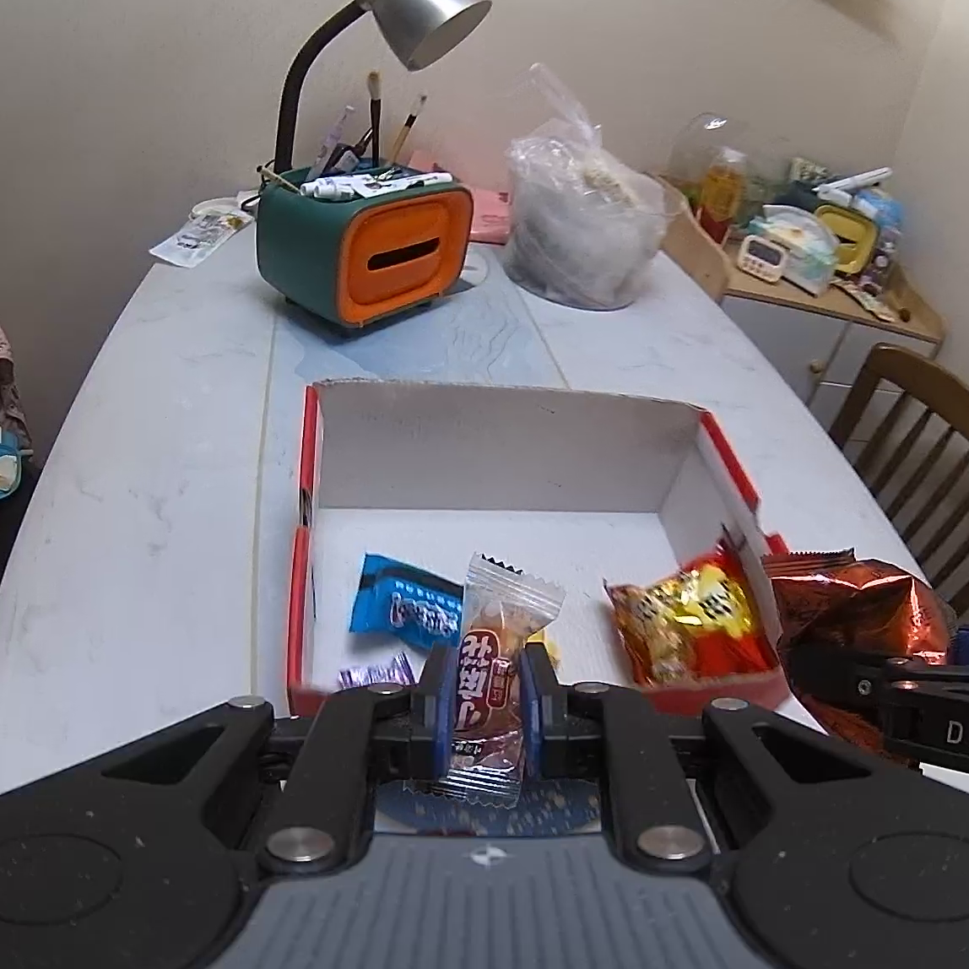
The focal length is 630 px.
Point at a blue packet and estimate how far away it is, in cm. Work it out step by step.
Position in the image: (403, 608)
Endpoints: (399, 640), (419, 568)
Apparent size = √((419 − 399)² + (640 − 568)²) = 75 px
Actual size ≈ 4.6 cm
Depth = focal length × actual size ÷ apparent size = 630 × 4.6 ÷ 75 = 38.6 cm
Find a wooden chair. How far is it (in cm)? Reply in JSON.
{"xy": [950, 459], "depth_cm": 90.7}
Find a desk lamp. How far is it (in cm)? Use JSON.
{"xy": [422, 16], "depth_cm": 55.9}
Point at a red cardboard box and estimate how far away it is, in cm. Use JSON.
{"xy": [312, 484], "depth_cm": 32.9}
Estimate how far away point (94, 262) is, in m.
0.913
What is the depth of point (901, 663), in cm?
16.2
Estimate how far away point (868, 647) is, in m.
0.180
